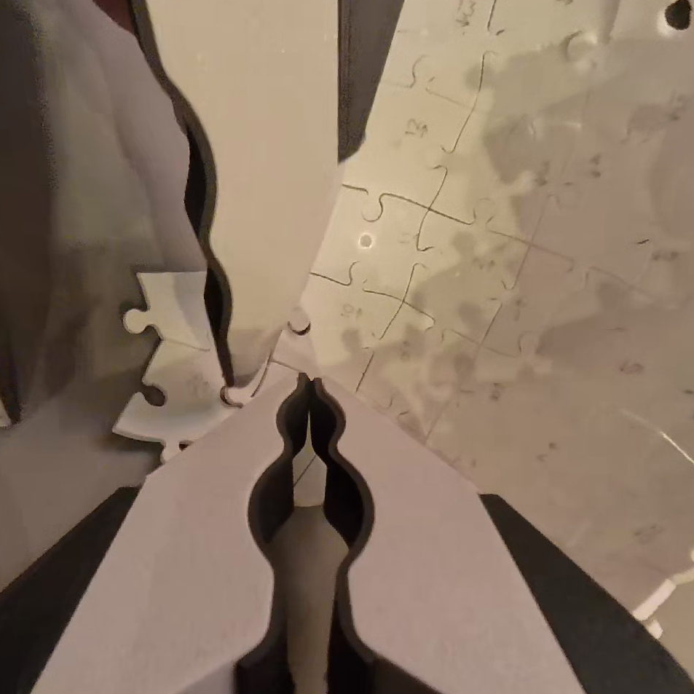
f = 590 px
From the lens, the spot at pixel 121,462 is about 12.9 centimetres away.
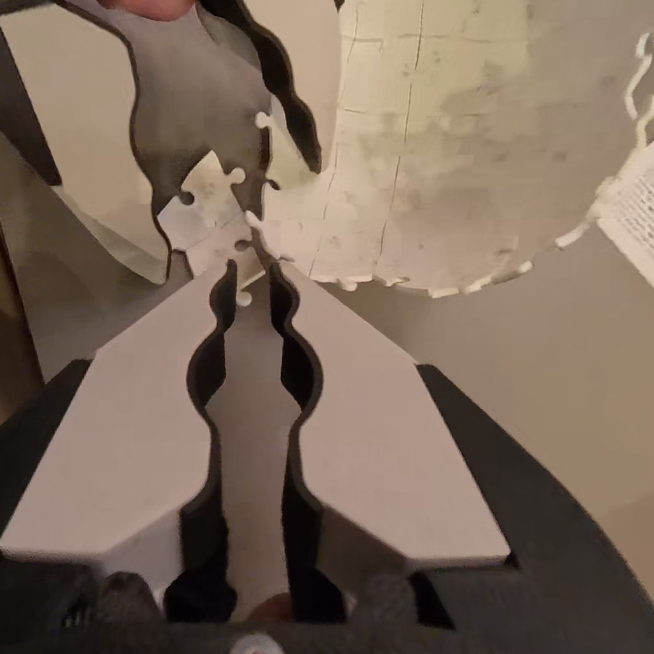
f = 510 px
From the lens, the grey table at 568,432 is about 20.6 centimetres away.
